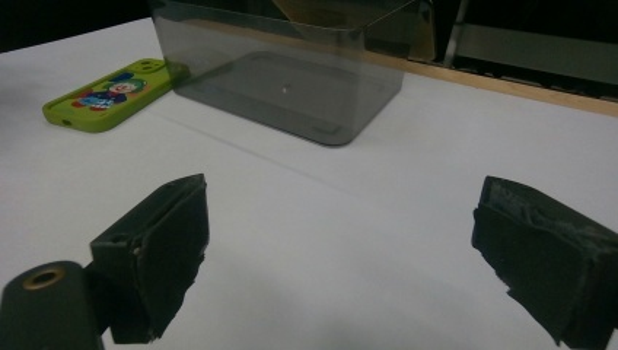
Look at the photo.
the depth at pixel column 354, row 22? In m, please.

0.378 metres

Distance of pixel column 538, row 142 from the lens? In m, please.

0.287 metres

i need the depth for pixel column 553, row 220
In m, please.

0.065 metres

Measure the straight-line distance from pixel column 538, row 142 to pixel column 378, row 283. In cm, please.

22.3 centimetres

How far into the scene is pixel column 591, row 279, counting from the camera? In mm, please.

57 millimetres

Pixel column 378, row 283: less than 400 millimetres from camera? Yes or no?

yes

